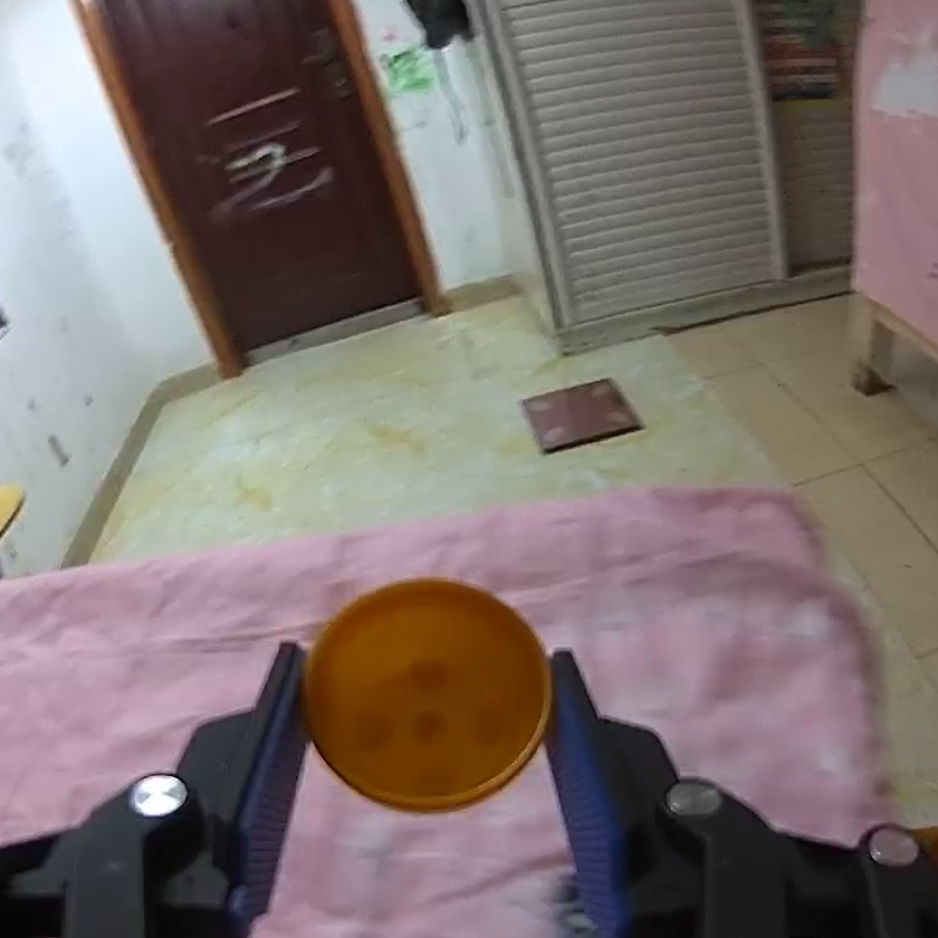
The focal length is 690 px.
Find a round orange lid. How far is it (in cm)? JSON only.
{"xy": [427, 681], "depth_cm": 11.3}
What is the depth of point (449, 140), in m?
2.166
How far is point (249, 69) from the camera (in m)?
2.017
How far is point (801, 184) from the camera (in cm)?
173.8
